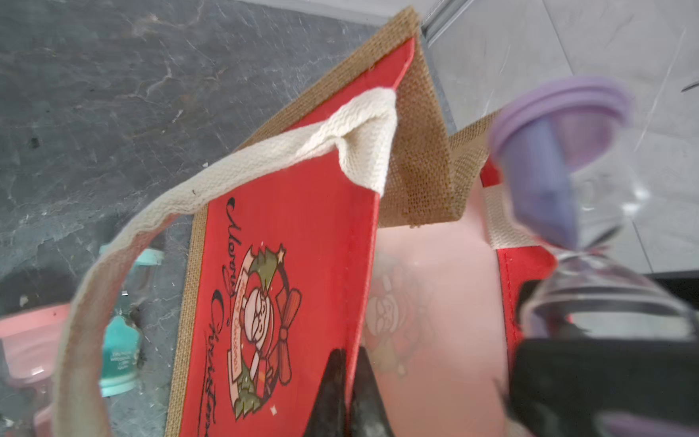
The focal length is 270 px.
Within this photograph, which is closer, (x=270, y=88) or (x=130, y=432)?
(x=130, y=432)

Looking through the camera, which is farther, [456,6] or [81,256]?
[456,6]

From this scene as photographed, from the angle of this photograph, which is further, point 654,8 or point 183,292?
point 654,8

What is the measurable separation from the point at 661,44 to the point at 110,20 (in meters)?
0.672

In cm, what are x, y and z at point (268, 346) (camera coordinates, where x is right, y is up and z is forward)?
(-4.1, -6.1, 13.5)

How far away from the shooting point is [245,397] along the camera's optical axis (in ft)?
0.478

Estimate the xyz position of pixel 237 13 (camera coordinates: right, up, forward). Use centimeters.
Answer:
(-14.8, 25.4, 34.8)

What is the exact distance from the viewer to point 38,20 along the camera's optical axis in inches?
9.46

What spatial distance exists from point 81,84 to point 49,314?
0.640 ft

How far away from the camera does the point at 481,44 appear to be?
1.712ft

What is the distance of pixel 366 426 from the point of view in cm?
6.5

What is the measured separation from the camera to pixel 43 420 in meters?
0.187

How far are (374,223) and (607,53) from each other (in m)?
0.541

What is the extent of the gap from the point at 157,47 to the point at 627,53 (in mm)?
619

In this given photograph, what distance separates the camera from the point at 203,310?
221 millimetres

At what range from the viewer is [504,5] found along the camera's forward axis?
1.569 ft

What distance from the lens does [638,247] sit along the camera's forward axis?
42.0 cm
